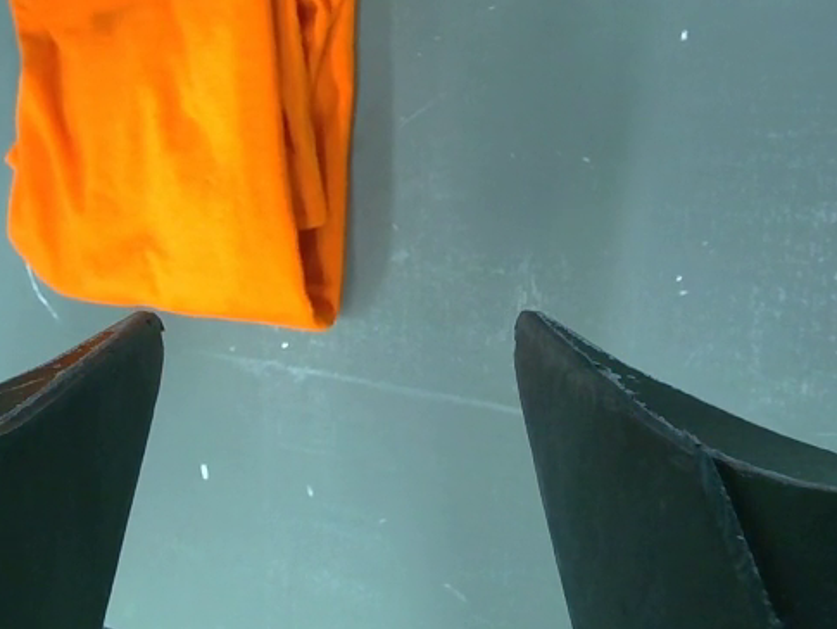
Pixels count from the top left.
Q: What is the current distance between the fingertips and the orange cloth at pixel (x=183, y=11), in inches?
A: 7in
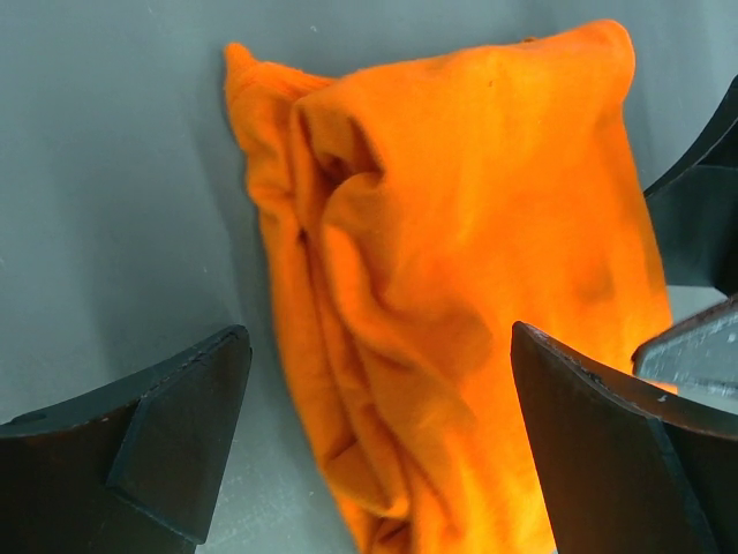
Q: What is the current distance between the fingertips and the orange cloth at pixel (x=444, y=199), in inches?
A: 2in
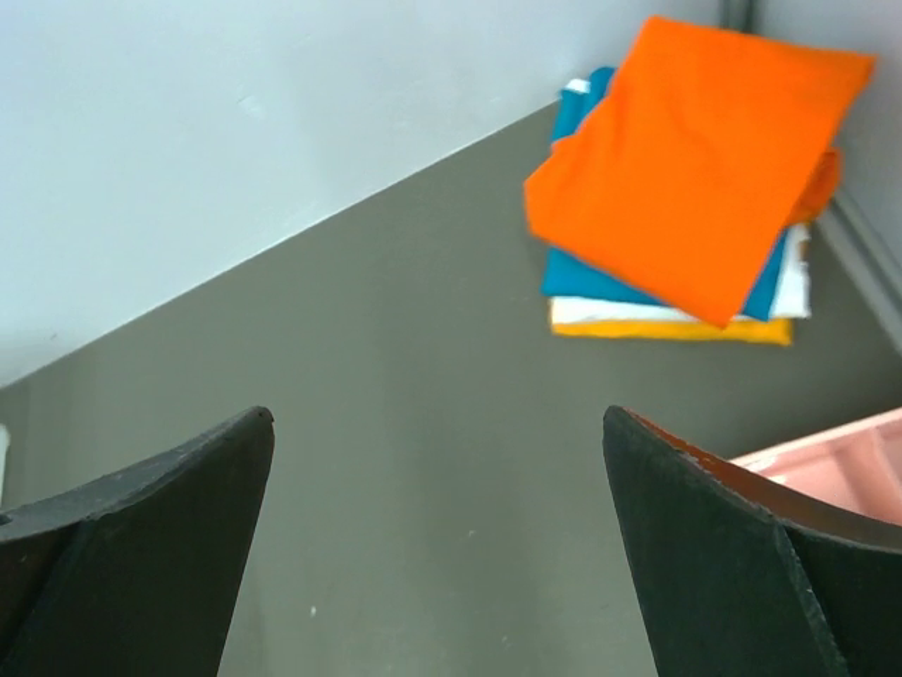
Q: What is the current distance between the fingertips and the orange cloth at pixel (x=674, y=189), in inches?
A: 11in
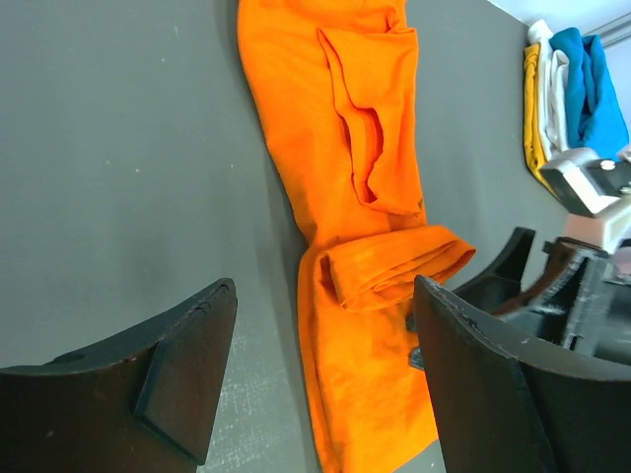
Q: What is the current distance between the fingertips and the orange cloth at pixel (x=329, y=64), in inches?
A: 8in
